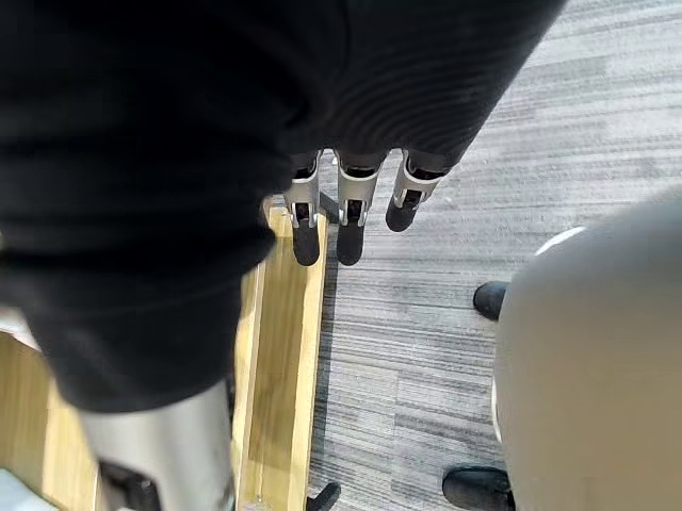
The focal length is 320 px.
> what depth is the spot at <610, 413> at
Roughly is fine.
4 in
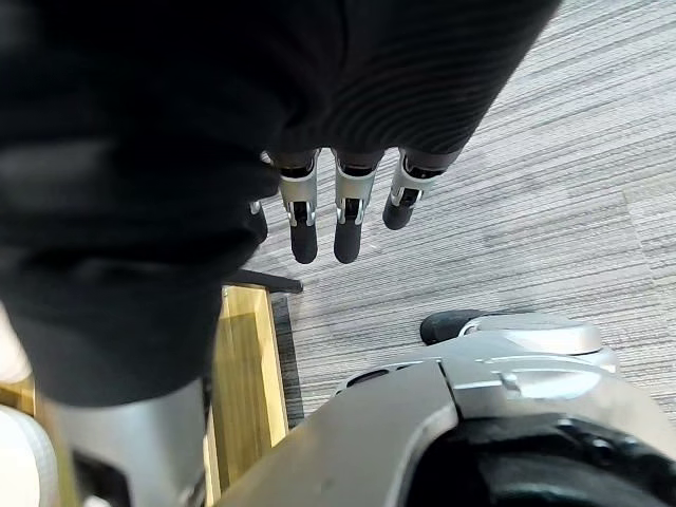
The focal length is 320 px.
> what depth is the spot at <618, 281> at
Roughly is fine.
17 in
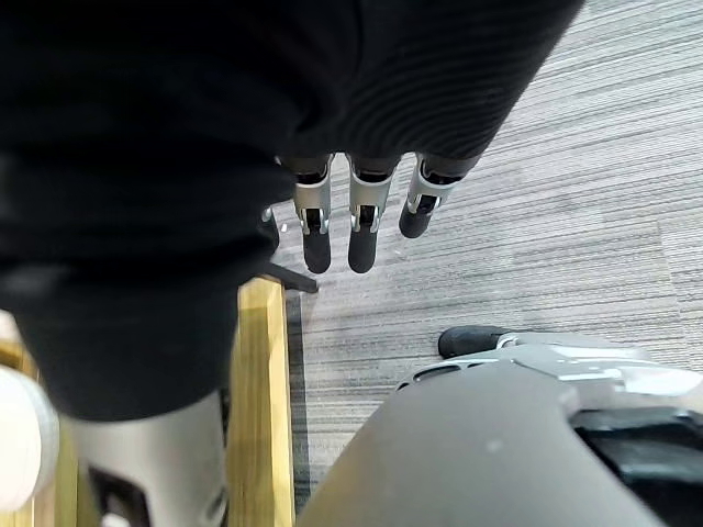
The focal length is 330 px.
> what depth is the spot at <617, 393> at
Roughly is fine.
5 in
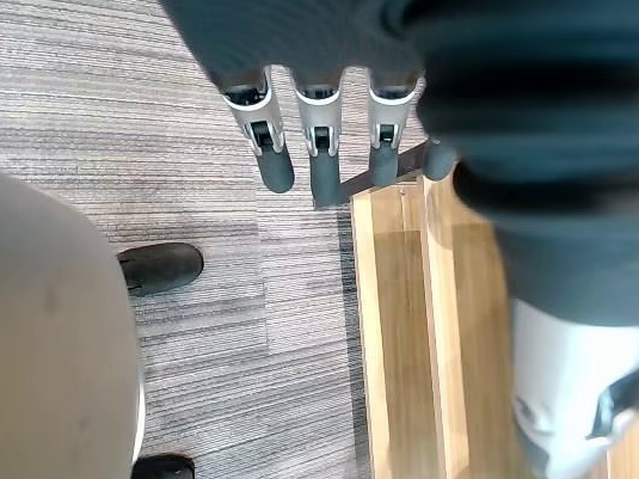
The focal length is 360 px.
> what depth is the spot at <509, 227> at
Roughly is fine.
2 in
